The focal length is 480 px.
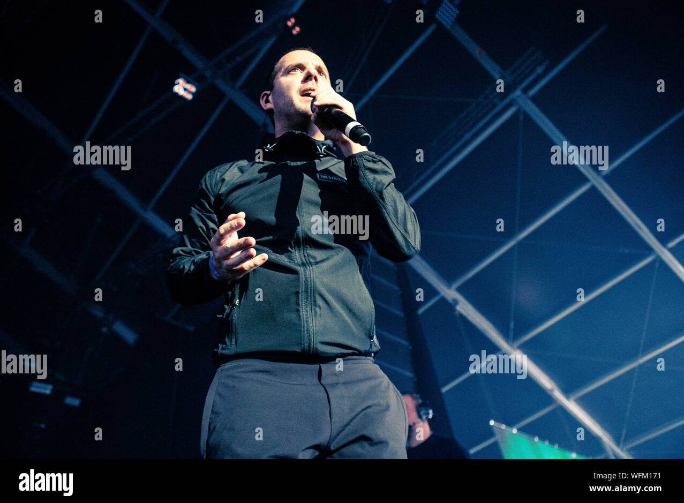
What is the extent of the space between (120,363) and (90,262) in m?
1.03

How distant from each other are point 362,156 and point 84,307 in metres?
3.61

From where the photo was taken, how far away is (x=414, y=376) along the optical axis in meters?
4.12

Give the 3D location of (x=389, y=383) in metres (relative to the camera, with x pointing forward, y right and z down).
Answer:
(1.35, 0.13, 0.37)

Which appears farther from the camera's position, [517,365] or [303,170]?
[517,365]

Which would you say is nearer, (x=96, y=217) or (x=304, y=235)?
(x=304, y=235)

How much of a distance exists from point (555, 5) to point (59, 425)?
5151 mm

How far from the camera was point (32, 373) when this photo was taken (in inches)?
153

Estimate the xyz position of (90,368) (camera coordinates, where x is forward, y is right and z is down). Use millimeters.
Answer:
(4247, -2225, 1037)

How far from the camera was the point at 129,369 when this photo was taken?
3.86 meters

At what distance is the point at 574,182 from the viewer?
4.46 meters

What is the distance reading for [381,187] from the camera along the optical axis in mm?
1452

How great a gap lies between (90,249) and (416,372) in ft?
9.93

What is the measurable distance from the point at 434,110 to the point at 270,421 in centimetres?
363

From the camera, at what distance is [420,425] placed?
370 centimetres

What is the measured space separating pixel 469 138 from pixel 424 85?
0.68m

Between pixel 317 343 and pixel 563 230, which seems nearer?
pixel 317 343

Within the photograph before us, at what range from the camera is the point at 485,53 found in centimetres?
406

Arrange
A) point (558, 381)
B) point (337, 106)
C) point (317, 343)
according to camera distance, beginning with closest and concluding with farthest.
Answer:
point (317, 343)
point (337, 106)
point (558, 381)

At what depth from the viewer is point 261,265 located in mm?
1393

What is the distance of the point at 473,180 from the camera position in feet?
15.1

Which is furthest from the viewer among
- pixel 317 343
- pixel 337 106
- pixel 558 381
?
pixel 558 381

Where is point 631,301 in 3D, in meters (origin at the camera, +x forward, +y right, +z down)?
(4.83, 2.90, 0.50)
